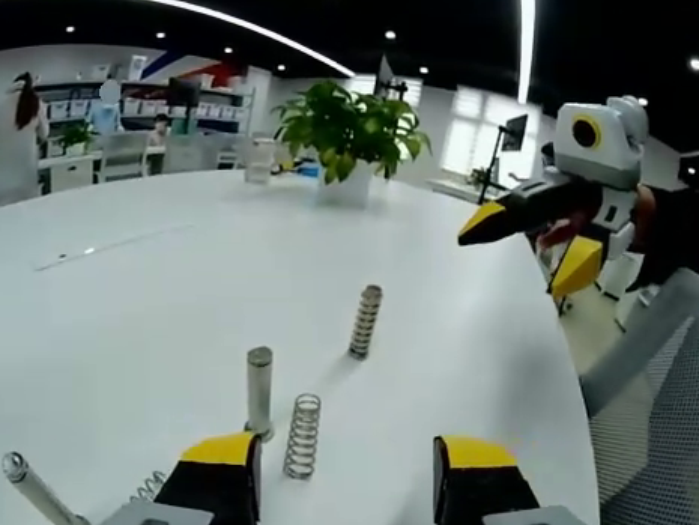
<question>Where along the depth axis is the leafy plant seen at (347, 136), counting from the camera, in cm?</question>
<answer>About 71.8 centimeters from the camera.</answer>
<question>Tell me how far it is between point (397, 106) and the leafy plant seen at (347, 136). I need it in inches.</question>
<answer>~5.6 inches</answer>
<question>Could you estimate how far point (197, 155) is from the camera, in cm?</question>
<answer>It's roughly 265.0 centimeters from the lens.</answer>
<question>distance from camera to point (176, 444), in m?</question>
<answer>Depth: 0.131 meters.</answer>
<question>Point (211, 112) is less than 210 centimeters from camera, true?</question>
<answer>nope</answer>
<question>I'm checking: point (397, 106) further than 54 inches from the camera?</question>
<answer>nope</answer>
